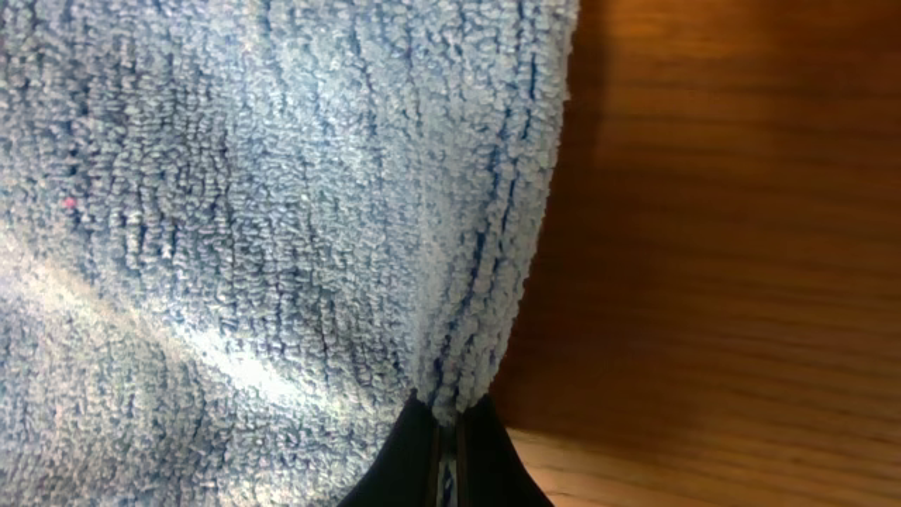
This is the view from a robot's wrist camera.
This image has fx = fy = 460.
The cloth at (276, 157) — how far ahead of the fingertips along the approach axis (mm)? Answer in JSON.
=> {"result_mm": 22}
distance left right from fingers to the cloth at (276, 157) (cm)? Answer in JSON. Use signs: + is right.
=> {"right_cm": -3.5}
